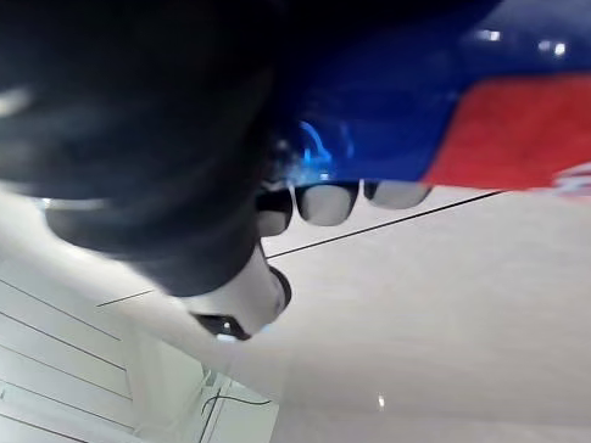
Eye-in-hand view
closest to cam between the surface at (x=368, y=431) and the pale wall near (x=477, y=326)?
pale wall near (x=477, y=326)
I'd like the distance from the camera to the surface at (x=430, y=121). Use cm. A rough figure will do. Digits only.
8
Is the surface at (x=408, y=429) in front of the surface at (x=421, y=291), as seen from the camera? (Y/N)
N
How far is the surface at (x=492, y=257) from where the picture was taken (cm)? A rough figure will do. Digits only.
71
Looking at this photo, what's the depth of the surface at (x=479, y=91) (cm)? A rough figure will do. Digits only.
7
What's the depth to the surface at (x=496, y=111) (cm)? A rough figure will do. Digits only.
7
